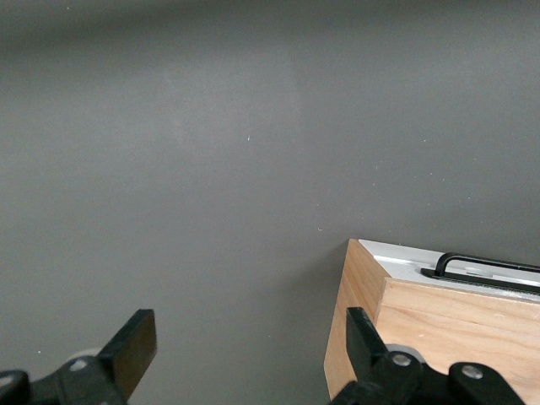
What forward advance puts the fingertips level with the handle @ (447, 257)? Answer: ~10.7 inches.
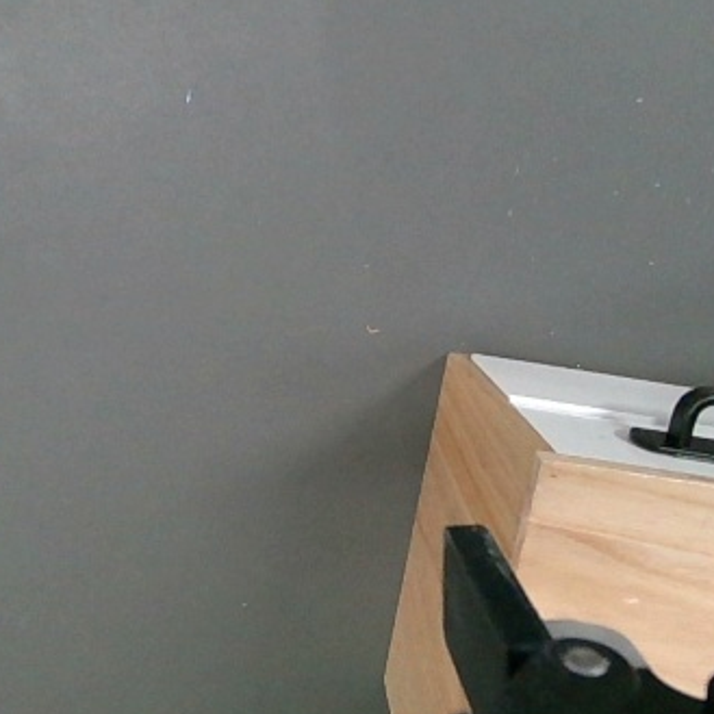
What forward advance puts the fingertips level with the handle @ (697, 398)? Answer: ~10.8 inches.
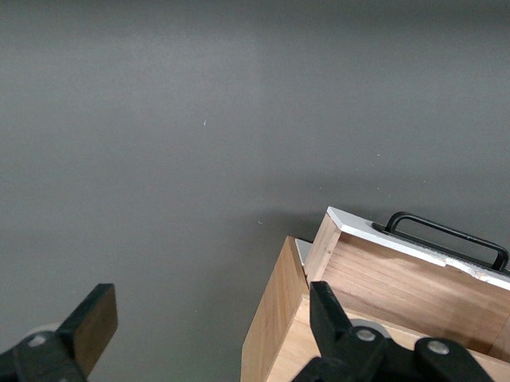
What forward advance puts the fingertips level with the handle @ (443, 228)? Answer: ~10.9 inches.
